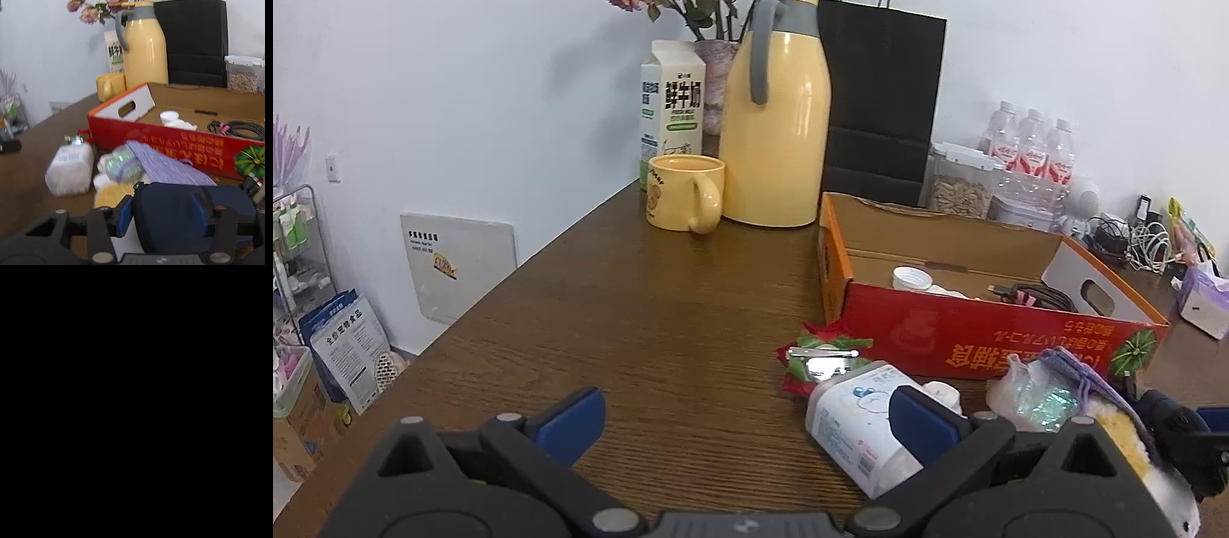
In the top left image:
Question: Estimate how far from the lens the spot at 13,132 is.
A. 531.2 cm
B. 177.3 cm
C. 919.6 cm
D. 306.9 cm
Answer: B

Question: How far apart, point to point, are the spot at 13,132 and the red cardboard box near 189,143?
A. 198.9 cm
B. 454.6 cm
C. 300.7 cm
D. 131.6 cm
Answer: A

Question: What distance is the spot at 45,130 from the camera at?
A. 37.2 cm
B. 52.3 cm
Answer: B

Question: Report the depth value at the red cardboard box near 189,143.
A. 13.7 cm
B. 3.6 cm
C. 7.1 cm
D. 26.7 cm
Answer: D

